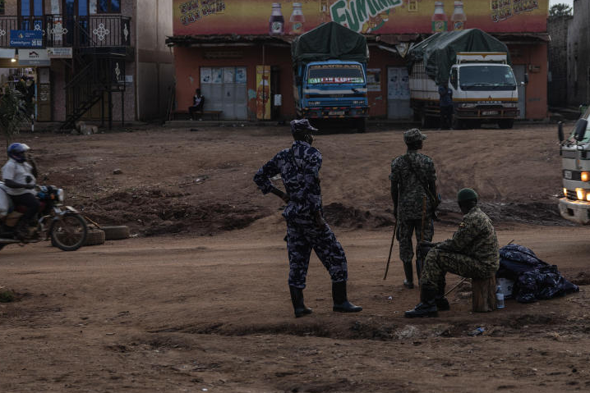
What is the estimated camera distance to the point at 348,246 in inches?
578

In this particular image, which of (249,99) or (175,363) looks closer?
(175,363)

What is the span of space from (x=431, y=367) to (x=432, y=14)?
33.2 metres

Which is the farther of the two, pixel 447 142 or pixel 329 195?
pixel 447 142

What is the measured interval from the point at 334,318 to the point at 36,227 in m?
7.07

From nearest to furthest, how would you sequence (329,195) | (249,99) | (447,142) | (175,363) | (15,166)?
(175,363), (15,166), (329,195), (447,142), (249,99)

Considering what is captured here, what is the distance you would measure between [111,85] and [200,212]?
2049 centimetres

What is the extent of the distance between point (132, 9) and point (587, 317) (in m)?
32.0

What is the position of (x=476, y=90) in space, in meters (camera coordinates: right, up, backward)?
(6.06, 3.54, -31.54)

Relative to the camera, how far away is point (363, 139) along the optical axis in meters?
27.7

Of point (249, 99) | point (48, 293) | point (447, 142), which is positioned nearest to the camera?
point (48, 293)

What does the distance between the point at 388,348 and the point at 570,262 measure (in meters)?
4.57

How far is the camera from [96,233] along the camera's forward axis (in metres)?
15.7

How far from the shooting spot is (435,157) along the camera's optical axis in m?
22.7

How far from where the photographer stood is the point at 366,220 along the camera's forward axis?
1733cm

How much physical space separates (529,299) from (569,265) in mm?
2420

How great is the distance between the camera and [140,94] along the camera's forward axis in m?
39.1

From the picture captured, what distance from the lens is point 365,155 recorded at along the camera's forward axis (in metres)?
23.3

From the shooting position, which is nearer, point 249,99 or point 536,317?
point 536,317

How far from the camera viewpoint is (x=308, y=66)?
1268 inches

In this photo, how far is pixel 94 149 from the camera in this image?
85.4 feet

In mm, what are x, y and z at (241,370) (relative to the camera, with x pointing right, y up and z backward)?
(-421, -1392, -7729)

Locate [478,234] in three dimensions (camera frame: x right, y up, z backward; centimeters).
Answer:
(174, -36, -899)
